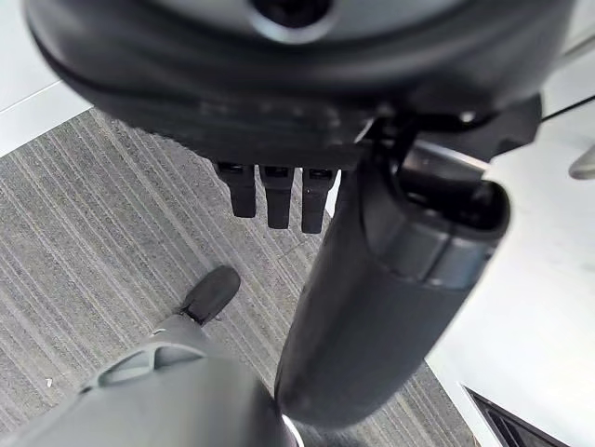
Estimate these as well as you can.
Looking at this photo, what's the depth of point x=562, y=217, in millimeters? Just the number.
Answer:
192
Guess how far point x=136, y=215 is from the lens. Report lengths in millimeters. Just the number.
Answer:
518
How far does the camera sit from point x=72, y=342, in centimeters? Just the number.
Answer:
50.5
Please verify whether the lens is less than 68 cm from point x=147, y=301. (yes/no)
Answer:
Yes
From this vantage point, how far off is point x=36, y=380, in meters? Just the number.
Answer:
0.493
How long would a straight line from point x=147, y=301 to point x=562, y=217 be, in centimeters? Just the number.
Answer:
59.4
